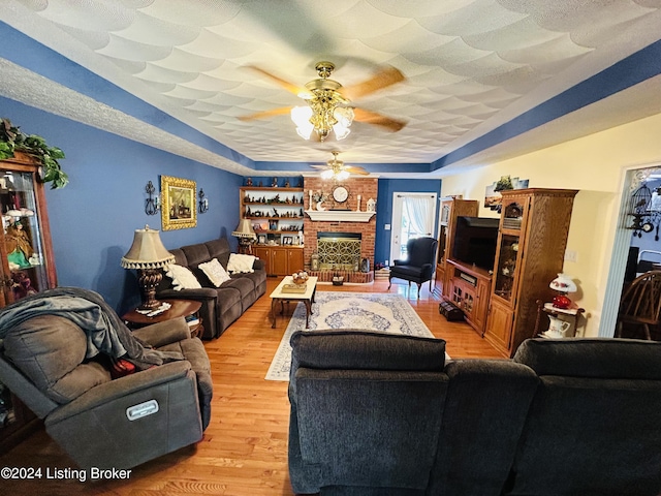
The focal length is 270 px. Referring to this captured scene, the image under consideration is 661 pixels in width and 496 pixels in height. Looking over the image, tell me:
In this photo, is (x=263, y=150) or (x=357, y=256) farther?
(x=357, y=256)

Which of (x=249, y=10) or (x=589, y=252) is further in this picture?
(x=589, y=252)

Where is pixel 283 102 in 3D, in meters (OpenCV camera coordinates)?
(-0.42, -1.29, 2.40)

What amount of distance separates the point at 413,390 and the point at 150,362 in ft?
5.62

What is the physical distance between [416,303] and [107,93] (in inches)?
188

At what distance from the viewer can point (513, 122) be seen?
270 centimetres

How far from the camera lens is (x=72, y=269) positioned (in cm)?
258

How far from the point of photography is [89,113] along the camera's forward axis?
2.29m

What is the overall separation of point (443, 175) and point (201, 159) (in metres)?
4.73

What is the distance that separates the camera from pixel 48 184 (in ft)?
7.62

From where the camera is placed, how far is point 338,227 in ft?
20.8

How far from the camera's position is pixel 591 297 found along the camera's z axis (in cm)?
261

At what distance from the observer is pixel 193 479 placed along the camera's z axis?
1.63 m

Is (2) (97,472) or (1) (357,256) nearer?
(2) (97,472)

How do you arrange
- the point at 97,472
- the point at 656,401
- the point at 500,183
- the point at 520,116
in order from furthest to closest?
the point at 500,183 > the point at 520,116 > the point at 97,472 > the point at 656,401

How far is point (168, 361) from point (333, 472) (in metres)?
1.32

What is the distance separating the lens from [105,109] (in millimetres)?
2176

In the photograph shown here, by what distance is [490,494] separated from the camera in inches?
56.7

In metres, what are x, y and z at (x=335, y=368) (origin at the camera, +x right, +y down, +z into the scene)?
(0.02, 0.58, 1.30)

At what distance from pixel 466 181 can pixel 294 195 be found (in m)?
3.73

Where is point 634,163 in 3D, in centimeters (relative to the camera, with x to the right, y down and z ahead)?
(246, -68, 219)

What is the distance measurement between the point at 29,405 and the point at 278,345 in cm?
209

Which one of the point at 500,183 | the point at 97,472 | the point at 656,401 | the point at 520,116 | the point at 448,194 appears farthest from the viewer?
the point at 448,194
